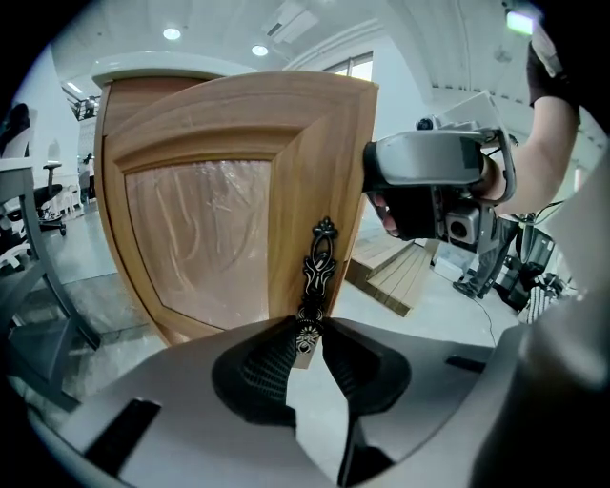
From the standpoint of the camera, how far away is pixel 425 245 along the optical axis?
2.009m

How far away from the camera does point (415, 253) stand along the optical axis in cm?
165.2

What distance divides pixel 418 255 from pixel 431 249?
619 millimetres

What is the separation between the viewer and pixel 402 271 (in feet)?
3.699

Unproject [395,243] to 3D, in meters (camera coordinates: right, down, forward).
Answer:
(1.018, -0.023, 1.508)

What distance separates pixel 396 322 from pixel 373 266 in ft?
1.283

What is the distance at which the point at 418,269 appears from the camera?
1.220 metres

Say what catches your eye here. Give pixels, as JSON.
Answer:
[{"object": "ornate black door handle", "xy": [319, 263]}]

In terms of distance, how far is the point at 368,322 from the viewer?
28.78 inches

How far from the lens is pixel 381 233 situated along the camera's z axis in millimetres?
1802

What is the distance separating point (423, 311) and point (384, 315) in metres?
0.349

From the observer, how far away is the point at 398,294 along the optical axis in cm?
83.4

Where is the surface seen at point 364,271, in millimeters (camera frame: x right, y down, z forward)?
(396, 175, 937)

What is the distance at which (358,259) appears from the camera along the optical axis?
3.230 ft

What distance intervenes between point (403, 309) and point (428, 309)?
0.313 m
